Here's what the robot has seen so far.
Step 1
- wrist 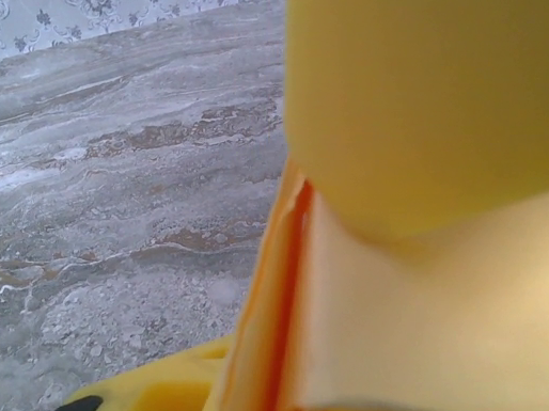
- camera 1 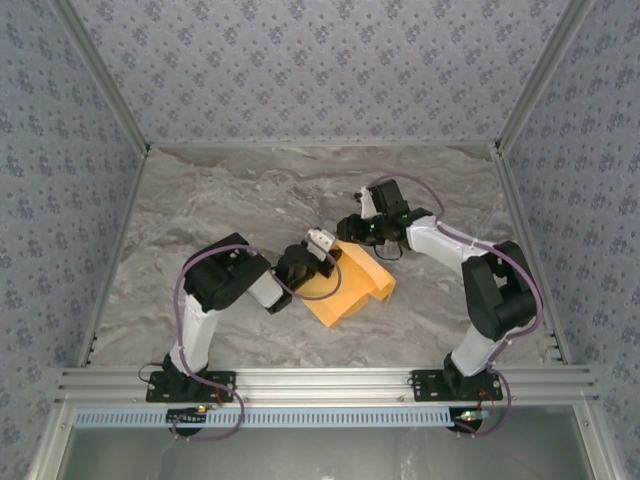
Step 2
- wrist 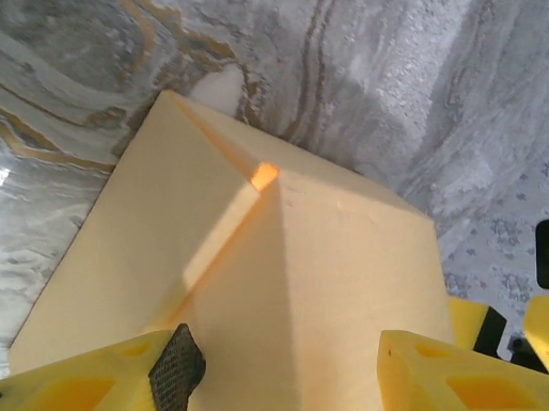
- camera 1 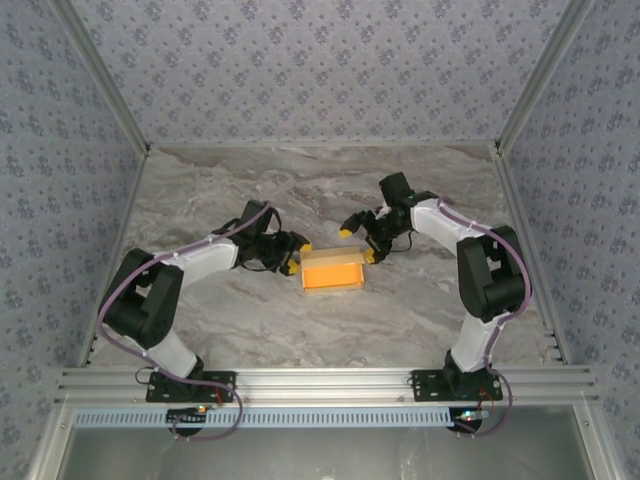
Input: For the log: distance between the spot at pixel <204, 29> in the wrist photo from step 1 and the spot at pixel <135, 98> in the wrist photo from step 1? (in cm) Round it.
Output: 15 centimetres
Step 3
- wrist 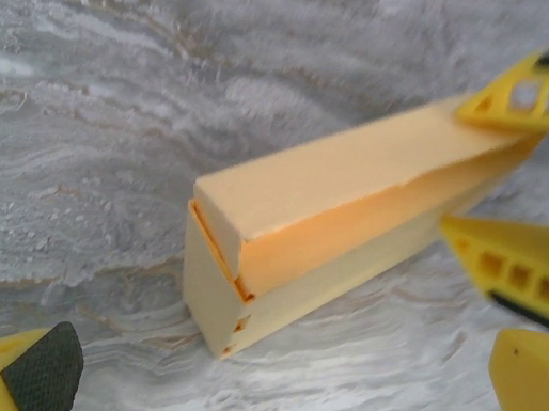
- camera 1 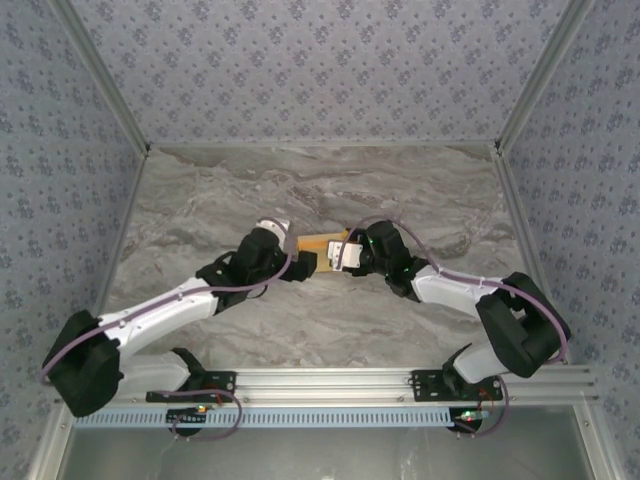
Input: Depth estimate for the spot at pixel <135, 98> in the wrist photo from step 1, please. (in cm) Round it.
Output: 29 centimetres
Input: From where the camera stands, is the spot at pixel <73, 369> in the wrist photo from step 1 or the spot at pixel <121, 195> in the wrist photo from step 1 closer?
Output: the spot at pixel <73, 369> in the wrist photo from step 1
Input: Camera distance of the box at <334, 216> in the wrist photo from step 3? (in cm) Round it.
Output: 13 centimetres
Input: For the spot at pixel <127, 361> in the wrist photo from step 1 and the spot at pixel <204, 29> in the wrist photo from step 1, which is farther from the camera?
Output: the spot at pixel <204, 29> in the wrist photo from step 1
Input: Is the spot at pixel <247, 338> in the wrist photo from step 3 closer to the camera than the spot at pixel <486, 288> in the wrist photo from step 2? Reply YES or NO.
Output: YES
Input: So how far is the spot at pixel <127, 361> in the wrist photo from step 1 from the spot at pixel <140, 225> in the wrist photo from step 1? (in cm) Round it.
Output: 7 centimetres
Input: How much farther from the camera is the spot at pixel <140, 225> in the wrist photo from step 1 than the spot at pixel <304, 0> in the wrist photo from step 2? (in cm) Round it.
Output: 7 centimetres
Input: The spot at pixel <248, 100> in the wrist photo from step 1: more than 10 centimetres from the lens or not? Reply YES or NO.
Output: YES
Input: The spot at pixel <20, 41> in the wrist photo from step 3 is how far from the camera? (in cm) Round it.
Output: 26 centimetres
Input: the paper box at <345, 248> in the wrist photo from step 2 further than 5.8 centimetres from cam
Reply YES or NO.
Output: YES
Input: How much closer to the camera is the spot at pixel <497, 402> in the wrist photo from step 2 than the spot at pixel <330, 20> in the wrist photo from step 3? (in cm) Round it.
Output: 27 centimetres
